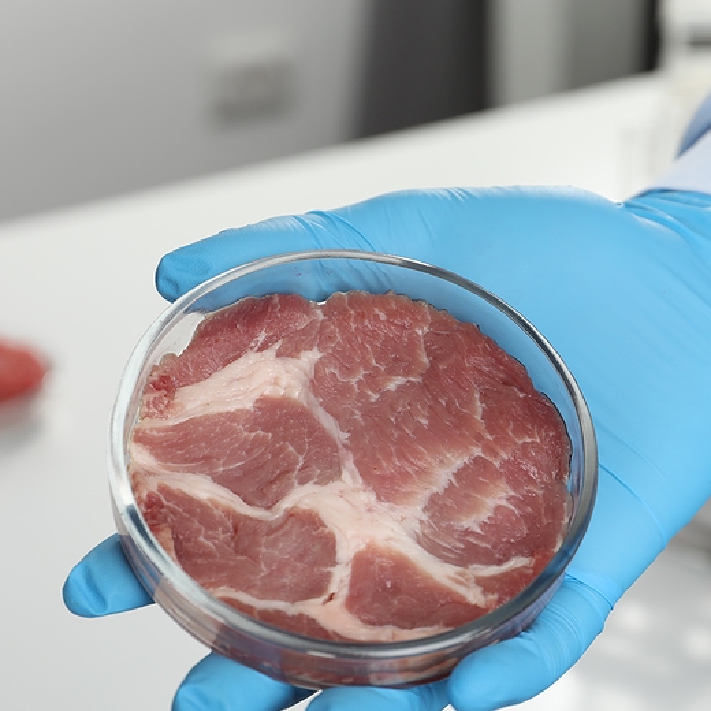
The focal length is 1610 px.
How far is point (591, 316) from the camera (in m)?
0.38
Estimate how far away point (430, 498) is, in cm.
32.7
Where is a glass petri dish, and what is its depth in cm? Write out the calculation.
Pixel: (305, 648)
Edges: (256, 665), (440, 271)
Size in pixels = sqrt((440 - 256)**2 + (665 - 271)**2) = 435 px
Physical size ~ 8.2 cm
Distance from the camera = focal length * physical size / size in pixels = 1610 * 8.2 / 435 = 30.3 cm
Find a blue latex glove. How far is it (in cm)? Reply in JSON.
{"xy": [639, 373], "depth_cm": 37.1}
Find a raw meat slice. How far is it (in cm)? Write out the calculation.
Pixel: (352, 468)
Edges: (134, 427), (569, 505)
Size in pixels = sqrt((569 - 134)**2 + (505 - 427)**2) = 442 px
Physical size ~ 8.9 cm
Distance from the camera = focal length * physical size / size in pixels = 1610 * 8.9 / 442 = 32.4 cm
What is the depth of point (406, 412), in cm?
33.4
